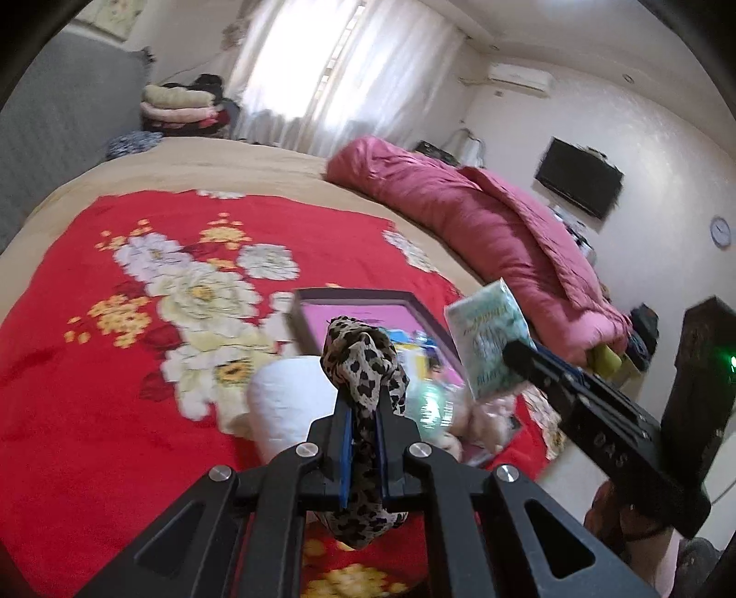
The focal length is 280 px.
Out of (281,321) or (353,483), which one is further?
(281,321)

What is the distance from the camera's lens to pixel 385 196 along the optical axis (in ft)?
3.511

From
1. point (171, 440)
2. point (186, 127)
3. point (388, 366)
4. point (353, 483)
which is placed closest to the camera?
point (353, 483)

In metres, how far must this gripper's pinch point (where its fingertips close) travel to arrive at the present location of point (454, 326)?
0.097

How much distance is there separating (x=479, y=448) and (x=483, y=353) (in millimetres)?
205

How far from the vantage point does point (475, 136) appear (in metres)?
2.620

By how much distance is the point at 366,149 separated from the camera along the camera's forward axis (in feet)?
3.416

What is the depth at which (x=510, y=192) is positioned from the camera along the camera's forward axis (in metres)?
0.761

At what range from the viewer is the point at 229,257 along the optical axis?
1.445 feet

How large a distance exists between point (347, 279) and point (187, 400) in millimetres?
368

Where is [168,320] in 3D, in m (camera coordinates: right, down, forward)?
(-0.240, -0.001, 0.284)

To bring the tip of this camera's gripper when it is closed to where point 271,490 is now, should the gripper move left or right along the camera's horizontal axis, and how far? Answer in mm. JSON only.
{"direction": "left", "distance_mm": 24}

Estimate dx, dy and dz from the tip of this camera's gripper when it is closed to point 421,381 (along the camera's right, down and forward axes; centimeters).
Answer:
(6.0, 2.9, 16.0)

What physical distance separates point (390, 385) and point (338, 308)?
312mm

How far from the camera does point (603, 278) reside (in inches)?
64.96

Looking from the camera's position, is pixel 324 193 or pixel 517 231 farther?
pixel 324 193

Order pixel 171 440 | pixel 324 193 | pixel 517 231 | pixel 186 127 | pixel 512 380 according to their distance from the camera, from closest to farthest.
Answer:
pixel 512 380 < pixel 171 440 < pixel 517 231 < pixel 324 193 < pixel 186 127

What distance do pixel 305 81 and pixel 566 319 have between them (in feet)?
9.172

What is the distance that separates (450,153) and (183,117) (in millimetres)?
3106

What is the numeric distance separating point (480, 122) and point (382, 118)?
3.834ft

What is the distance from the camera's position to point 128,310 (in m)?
0.263

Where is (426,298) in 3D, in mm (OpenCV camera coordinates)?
(127, -48, 574)

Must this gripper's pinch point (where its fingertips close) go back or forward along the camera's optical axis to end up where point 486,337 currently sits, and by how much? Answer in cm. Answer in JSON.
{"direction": "forward", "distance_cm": 4.6}

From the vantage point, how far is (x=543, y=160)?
189.9cm

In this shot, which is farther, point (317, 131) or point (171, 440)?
point (317, 131)

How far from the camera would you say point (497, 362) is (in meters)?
0.167

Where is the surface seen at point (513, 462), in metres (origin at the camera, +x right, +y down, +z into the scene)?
(0.194, 0.184, 0.299)
